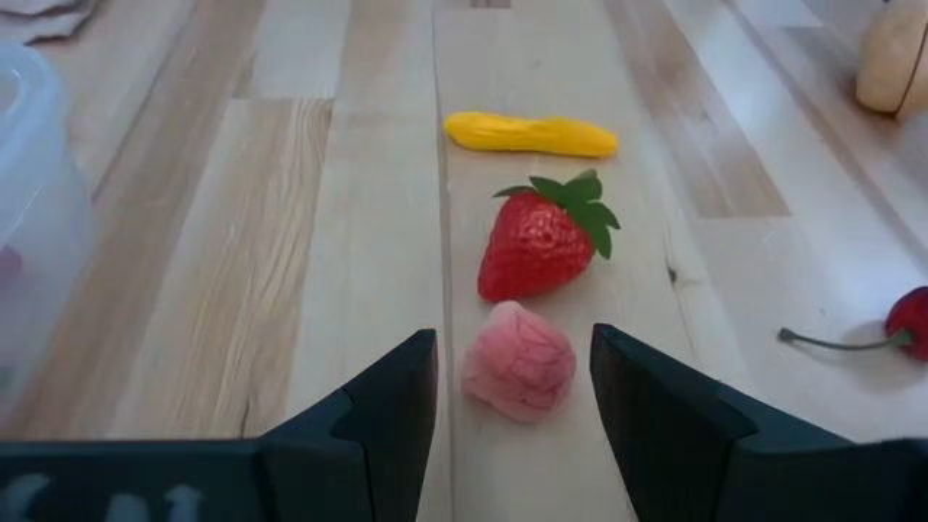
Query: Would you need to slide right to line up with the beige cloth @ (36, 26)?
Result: no
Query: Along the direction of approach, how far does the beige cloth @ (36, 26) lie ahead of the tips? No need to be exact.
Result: 0.14 meters
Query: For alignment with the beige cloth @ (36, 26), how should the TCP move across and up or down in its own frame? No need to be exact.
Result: left 0.21 meters / up 0.09 meters
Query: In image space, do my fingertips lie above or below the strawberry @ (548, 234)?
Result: below
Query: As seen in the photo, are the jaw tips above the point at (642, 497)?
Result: yes
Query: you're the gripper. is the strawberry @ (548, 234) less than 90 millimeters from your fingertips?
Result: yes
